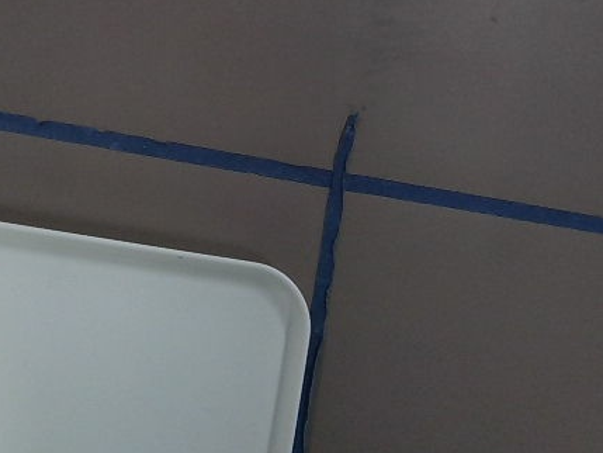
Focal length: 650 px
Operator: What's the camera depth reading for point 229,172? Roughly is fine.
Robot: 359 millimeters.
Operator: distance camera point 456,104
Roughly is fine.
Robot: 385 millimeters.
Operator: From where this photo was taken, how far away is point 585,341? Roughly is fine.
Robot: 395 millimeters.
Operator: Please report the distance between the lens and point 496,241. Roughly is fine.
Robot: 387 millimeters.
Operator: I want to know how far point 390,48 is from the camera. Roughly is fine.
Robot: 379 millimeters.
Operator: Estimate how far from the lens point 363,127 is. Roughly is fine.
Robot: 374 millimeters.
